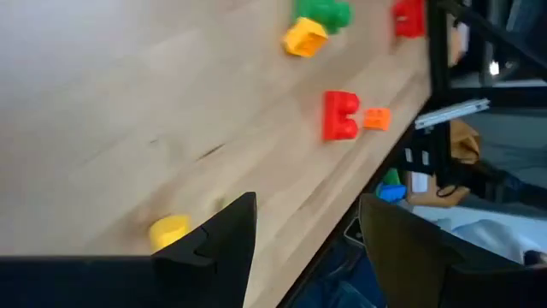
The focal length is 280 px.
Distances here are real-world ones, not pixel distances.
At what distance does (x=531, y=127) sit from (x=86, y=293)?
4.986 ft

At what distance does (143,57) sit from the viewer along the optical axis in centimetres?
20.1

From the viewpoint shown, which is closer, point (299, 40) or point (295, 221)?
point (299, 40)

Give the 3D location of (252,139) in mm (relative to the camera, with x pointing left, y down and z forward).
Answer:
(24, -18, 285)

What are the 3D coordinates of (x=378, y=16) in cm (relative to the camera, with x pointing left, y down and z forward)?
(-15.6, -21.5, 42.1)

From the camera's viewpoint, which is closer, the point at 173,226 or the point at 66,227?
the point at 66,227

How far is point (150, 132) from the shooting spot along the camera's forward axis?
213 millimetres

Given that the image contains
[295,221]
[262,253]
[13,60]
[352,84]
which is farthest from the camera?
[352,84]

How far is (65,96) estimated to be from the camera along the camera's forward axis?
173 mm

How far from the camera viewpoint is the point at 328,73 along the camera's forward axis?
35.6 cm

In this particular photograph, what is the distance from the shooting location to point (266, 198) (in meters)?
0.313

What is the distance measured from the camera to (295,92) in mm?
319

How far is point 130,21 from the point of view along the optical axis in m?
0.191

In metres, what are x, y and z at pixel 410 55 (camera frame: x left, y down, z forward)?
(-0.258, -0.195, 0.527)

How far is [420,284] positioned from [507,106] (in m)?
0.750

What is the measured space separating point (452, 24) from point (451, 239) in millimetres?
768

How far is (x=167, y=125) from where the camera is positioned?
221mm

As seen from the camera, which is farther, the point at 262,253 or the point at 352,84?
the point at 352,84

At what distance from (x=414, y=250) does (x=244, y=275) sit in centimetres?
4.8

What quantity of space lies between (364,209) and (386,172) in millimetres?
475

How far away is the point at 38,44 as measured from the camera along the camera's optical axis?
0.525 ft

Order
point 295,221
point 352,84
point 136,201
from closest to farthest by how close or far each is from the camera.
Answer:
point 136,201 → point 295,221 → point 352,84

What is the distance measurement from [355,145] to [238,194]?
22.8 centimetres
